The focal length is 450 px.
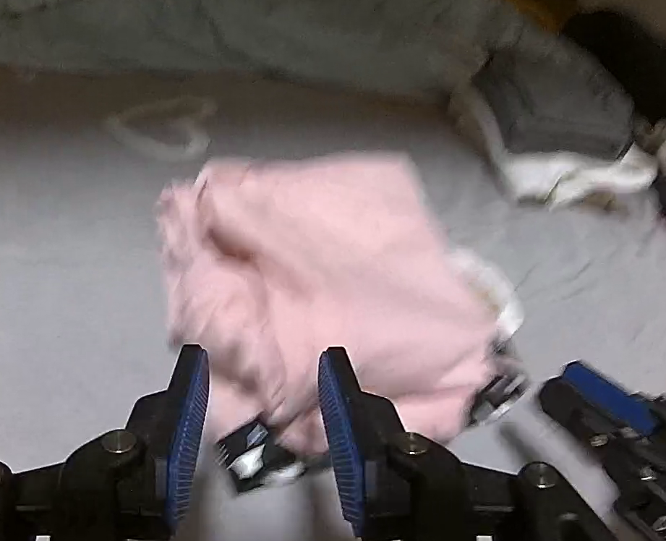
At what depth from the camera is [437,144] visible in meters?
0.467

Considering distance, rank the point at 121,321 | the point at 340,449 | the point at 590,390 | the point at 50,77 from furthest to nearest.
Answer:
the point at 50,77 → the point at 121,321 → the point at 590,390 → the point at 340,449

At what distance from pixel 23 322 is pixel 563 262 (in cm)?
38.3

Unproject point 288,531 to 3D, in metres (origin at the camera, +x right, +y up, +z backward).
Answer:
(-0.013, -0.099, -0.147)

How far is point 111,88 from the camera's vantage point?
41.7cm

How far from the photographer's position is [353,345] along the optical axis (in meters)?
0.165

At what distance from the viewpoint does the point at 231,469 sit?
151 mm

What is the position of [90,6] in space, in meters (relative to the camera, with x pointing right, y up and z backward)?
(-0.303, 0.345, -0.440)

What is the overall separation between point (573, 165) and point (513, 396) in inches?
11.93

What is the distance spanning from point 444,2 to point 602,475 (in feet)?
2.460

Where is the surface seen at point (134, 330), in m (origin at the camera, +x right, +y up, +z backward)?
(-0.093, -0.030, -0.194)

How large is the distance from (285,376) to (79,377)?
0.303ft

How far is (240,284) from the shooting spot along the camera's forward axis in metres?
0.178

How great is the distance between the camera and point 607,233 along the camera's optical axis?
1.329 ft

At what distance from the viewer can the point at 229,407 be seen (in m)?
0.162

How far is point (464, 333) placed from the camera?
18.2 centimetres

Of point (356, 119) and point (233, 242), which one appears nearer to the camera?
point (233, 242)

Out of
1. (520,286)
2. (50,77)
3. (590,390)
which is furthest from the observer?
(50,77)

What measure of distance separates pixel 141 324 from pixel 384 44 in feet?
1.650

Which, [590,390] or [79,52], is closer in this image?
[590,390]

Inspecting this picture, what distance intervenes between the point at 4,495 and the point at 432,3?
83.2 cm

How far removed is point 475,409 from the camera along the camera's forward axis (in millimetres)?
198

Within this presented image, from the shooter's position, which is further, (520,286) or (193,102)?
(193,102)
